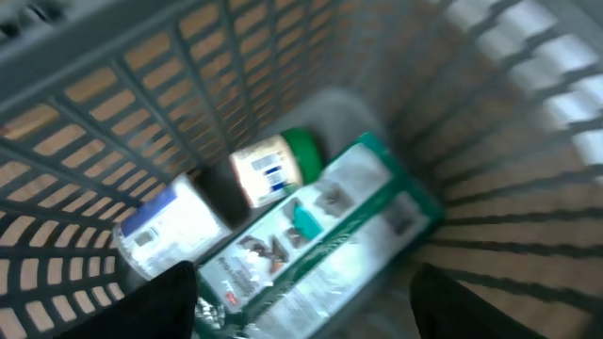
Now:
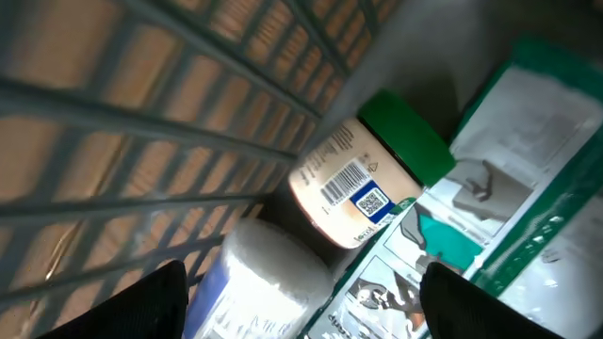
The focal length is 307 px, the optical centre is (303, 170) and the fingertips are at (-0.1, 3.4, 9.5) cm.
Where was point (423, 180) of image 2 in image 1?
[306, 176]
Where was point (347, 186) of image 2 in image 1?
[266, 164]
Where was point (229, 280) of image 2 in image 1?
[176, 198]
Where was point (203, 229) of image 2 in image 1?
[169, 165]
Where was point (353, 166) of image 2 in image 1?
[273, 155]
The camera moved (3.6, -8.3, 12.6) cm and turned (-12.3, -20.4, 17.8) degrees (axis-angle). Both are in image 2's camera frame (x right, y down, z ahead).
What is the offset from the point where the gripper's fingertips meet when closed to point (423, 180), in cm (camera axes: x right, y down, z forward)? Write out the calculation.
Match in image 1: (306, 176)
Lens distortion: small
Without the rotation = (306, 176) rotated by (12.3, 20.4, -17.8) degrees = (411, 88)
Disparity in y = 88 − 180 = -92 px
Pixels from centre = 88 − 170 = -82 px
Depth = (focal length × move down − pixels from centre × move ahead) / disparity = (307 × (-8.3) − (-82) × 12.6) / (-92) = (-2548.1 − (-1033.2)) / (-92) = -1514.9 / (-92) = 16.5 cm
Right of the camera = (x − centre x) × depth / focal length = (423 − 303) × 16.5 / 307 = 6.4 cm
Down from the camera = (y − centre y) × depth / focal length = (180 − 170) × 16.5 / 307 = 0.5 cm
From the fingertips = (right, down, depth) − fingertips = (6.4, 0.5, 16.5) − (-0.1, 3.4, 9.5) = (6.5, -2.9, 7.0) cm
Between the fingers? no
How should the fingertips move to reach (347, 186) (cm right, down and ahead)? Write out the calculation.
Match in image 1: (266, 164)
Lens distortion: small
Without the rotation = (266, 164) rotated by (12.3, 20.4, -17.8) degrees = (365, 91)
Disparity in y = 91 − 186 = -95 px
Pixels from centre = 91 − 170 = -79 px
Depth = (focal length × move down − pixels from centre × move ahead) / disparity = (307 × (-8.3) − (-79) × 12.6) / (-95) = (-2548.1 − (-995.4)) / (-95) = -1552.7 / (-95) = 16.3 cm
Right of the camera = (x − centre x) × depth / focal length = (347 − 303) × 16.3 / 307 = 2.3 cm
Down from the camera = (y − centre y) × depth / focal length = (186 − 170) × 16.3 / 307 = 0.8 cm
From the fingertips = (right, down, depth) − fingertips = (2.3, 0.8, 16.3) − (-0.1, 3.4, 9.5) = (2.4, -2.6, 6.8) cm
Between the fingers? no
